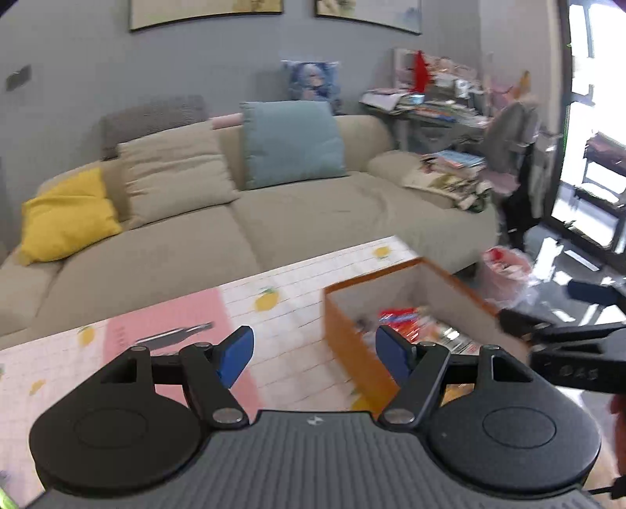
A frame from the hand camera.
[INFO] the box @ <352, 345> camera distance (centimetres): 37
